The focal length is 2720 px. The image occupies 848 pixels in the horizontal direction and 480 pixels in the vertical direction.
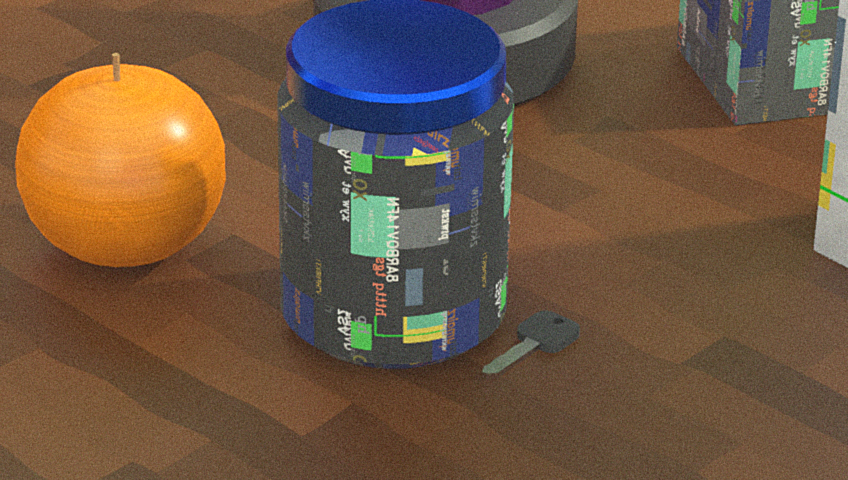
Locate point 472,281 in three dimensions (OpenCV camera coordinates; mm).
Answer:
(17, 14, 930)

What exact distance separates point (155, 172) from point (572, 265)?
0.160 m

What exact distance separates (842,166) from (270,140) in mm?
232

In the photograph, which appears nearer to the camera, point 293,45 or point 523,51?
point 293,45

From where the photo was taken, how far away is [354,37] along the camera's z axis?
920 mm

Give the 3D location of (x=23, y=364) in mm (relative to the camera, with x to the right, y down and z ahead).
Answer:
(-139, 43, 942)

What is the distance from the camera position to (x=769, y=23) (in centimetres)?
107.4

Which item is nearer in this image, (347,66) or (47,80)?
(347,66)

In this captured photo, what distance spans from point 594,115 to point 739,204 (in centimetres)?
8.7

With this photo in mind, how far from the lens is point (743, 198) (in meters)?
1.046

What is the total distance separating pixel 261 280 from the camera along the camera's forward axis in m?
0.991

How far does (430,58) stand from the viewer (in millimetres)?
908

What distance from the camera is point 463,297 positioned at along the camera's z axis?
930 mm

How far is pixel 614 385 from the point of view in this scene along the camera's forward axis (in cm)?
93.6

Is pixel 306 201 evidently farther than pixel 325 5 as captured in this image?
No

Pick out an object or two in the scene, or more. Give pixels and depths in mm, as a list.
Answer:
- jar (394, 182): 897 mm

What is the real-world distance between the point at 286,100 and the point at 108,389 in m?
0.116

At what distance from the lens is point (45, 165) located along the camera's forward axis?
96.1 cm
